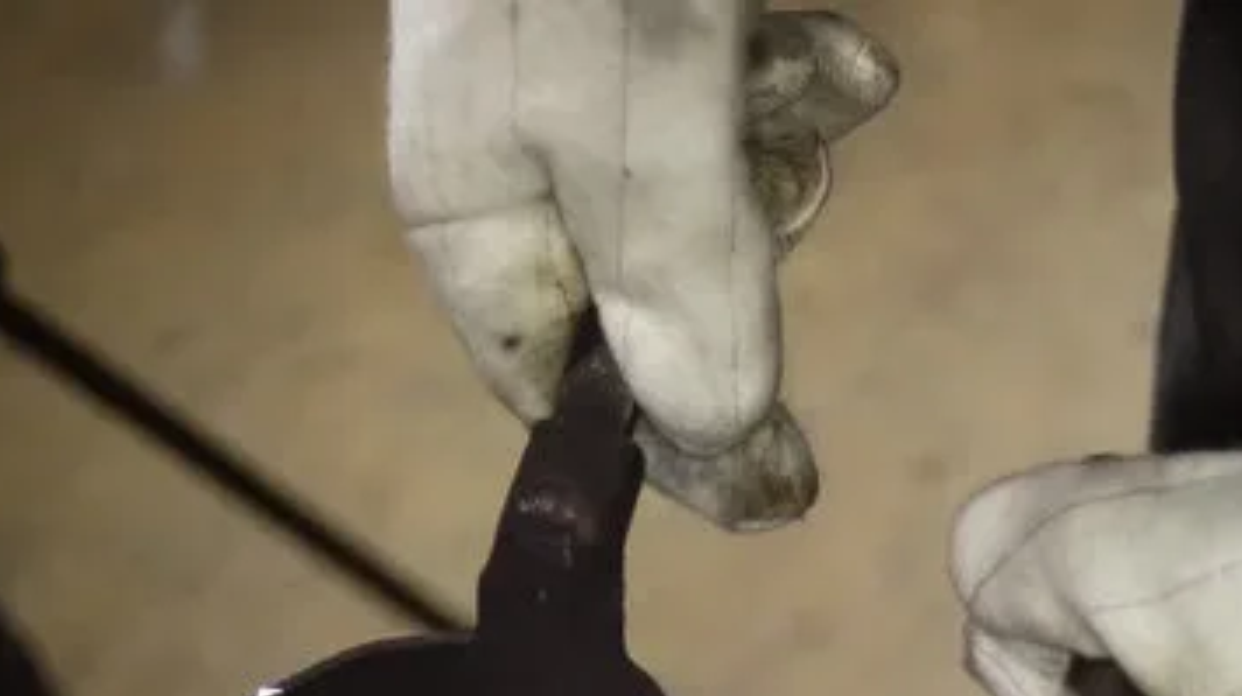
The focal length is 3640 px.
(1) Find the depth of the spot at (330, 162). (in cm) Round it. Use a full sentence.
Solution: Seen from the camera, the spot at (330, 162) lies at a depth of 193 centimeters.
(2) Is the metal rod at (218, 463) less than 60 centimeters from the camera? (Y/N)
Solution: N.
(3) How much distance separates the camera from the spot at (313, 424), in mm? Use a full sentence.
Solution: Relative to the camera, the spot at (313, 424) sits at a depth of 1806 millimeters.
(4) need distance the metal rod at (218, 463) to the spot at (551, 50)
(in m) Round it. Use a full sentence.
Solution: From the metal rod at (218, 463) to the spot at (551, 50) it is 0.62 meters.
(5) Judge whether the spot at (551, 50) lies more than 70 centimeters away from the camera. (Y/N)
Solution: Y.
